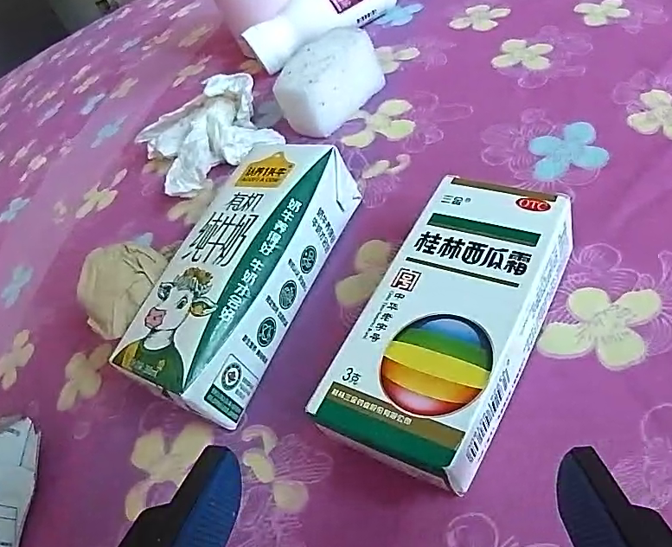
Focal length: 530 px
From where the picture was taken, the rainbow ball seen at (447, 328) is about 16 centimeters away.
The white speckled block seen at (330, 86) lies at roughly 27 centimeters from the camera.
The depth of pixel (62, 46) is 86 centimeters.
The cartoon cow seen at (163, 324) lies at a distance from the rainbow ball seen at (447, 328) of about 10 centimeters.
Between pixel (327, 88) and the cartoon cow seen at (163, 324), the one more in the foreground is the cartoon cow seen at (163, 324).
